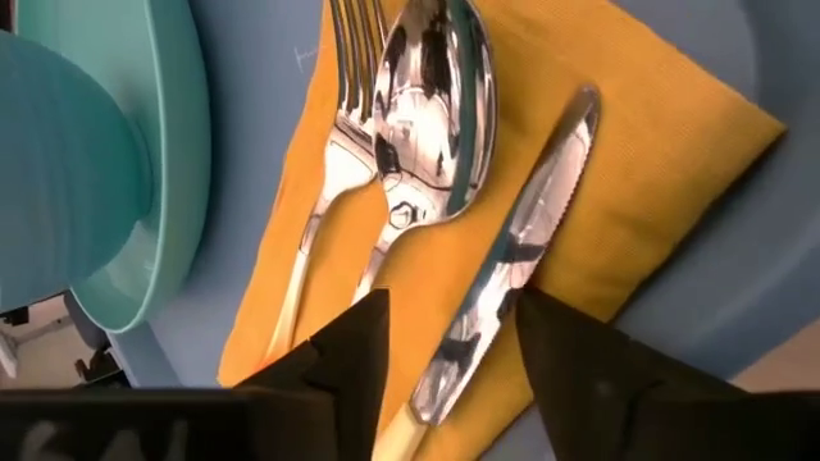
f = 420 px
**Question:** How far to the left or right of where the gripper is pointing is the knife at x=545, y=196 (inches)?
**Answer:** Best guess: 0.7 inches right.

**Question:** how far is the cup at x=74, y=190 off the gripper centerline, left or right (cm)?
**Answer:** Something like 17.5 centimetres left.

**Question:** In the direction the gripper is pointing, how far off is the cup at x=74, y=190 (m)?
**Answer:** Close to 0.099 metres.

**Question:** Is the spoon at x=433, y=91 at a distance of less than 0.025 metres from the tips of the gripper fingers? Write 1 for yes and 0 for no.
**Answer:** 0

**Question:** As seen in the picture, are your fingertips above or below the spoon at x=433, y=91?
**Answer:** In the picture, the fingertips are below the spoon at x=433, y=91.

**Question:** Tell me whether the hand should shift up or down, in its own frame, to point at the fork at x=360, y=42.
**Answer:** It's up in the gripper's frame.

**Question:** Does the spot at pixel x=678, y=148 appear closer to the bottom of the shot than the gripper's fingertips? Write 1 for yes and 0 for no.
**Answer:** 0.

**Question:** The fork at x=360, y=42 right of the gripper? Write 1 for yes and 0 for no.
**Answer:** 0

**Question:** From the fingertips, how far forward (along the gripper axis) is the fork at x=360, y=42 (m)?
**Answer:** 0.033 metres more.

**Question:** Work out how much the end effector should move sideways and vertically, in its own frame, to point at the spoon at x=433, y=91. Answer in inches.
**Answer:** You'd move 0.2 inches left and 2.1 inches up.

